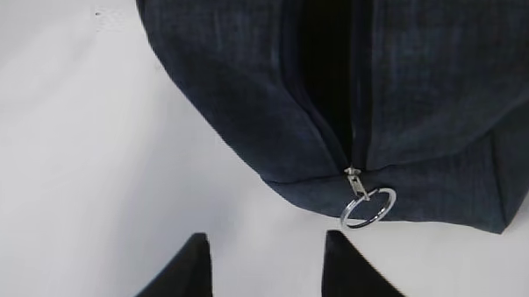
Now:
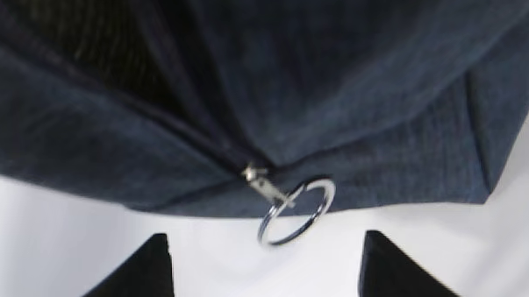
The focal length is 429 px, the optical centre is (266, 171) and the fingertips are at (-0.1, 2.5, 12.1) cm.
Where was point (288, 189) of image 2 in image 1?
[368, 188]
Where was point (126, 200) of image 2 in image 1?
[272, 172]
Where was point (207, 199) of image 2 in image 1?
[316, 184]
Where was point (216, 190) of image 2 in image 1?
[324, 179]
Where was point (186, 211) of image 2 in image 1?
[299, 191]
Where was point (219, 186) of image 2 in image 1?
[327, 177]
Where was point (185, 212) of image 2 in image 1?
[298, 192]
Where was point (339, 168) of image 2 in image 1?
[402, 181]
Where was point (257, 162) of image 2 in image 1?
[356, 164]
